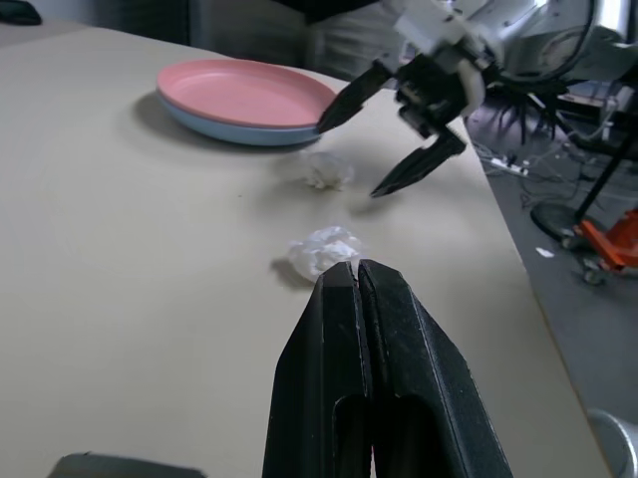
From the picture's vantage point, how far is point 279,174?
337mm

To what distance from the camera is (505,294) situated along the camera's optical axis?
0.27 metres

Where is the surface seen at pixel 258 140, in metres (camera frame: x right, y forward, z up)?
(-0.054, 0.353, 0.090)

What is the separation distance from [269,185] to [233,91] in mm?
189

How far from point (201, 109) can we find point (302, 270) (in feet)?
0.82

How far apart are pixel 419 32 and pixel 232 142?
18.7 centimetres

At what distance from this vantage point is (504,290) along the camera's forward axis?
0.897 ft

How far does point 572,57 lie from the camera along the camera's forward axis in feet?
0.99

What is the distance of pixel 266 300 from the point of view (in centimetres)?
22.3

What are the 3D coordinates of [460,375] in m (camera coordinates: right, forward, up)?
(0.023, 0.064, -0.022)

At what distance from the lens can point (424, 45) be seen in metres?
0.27

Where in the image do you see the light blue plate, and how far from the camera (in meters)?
(229, 130), 0.342 meters

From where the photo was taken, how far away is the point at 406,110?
304mm

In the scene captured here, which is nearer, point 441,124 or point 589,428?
point 589,428

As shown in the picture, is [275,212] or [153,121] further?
[153,121]

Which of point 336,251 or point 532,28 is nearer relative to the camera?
point 336,251

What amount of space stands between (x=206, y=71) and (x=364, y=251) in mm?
314

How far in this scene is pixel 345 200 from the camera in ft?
1.07
